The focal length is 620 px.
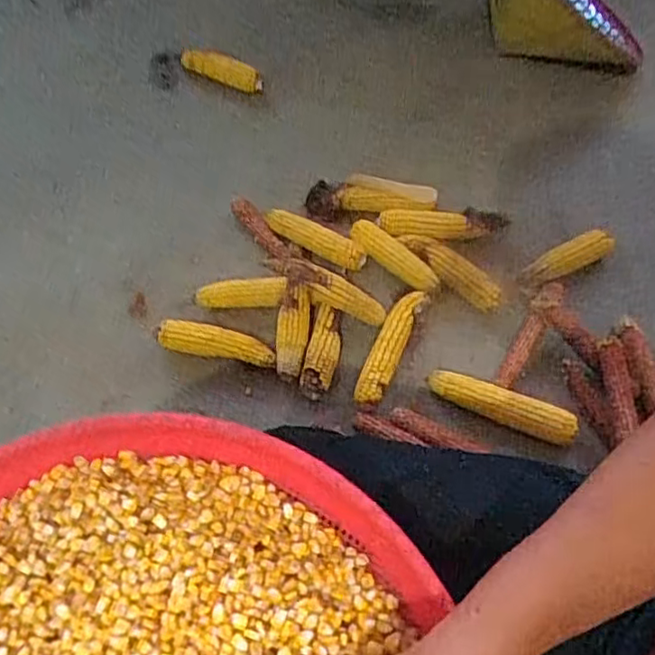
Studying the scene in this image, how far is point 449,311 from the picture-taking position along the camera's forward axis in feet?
3.241

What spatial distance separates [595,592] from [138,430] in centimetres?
31.4

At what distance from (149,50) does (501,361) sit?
88.0cm

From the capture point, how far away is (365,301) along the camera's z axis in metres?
0.950

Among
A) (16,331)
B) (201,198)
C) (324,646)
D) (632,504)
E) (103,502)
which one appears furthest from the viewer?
(201,198)

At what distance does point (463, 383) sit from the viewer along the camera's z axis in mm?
890

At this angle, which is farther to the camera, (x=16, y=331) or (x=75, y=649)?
(x=16, y=331)

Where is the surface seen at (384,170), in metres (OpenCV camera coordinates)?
(0.107, -0.293, 1.155)

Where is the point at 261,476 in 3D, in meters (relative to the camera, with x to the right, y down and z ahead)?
(-0.049, 0.111, 0.460)

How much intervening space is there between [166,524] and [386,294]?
62.6 cm

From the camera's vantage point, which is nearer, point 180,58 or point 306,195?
point 306,195

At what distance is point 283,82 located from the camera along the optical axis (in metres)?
1.098

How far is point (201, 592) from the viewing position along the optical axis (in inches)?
16.82

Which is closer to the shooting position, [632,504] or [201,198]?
[632,504]

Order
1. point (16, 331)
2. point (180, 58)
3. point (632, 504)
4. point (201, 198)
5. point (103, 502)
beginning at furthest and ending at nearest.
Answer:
1. point (180, 58)
2. point (201, 198)
3. point (16, 331)
4. point (103, 502)
5. point (632, 504)

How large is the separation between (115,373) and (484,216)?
25.93 inches

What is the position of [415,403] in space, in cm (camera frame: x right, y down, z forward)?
(12.9, 11.2, 90.7)

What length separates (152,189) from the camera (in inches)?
43.51

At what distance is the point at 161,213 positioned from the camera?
1.109 meters

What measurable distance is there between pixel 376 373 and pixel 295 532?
1.560 feet

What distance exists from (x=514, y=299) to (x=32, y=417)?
2.627ft

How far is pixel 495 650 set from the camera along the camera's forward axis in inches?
12.37

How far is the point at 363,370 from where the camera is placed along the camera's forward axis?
91.6 cm
